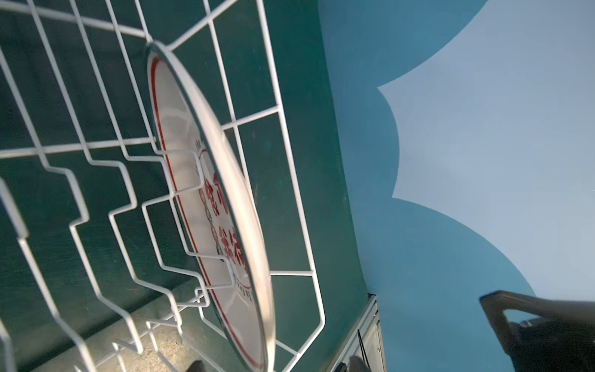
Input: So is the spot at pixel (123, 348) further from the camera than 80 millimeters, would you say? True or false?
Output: True.
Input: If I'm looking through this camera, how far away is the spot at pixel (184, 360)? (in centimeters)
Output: 23.3 centimeters.
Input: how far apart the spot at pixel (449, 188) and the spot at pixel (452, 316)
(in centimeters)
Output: 28.6 centimeters.
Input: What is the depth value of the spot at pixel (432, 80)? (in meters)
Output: 0.487 meters.
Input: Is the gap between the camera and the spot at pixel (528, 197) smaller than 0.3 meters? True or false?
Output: False.
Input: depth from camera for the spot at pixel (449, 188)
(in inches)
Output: 20.3 inches.
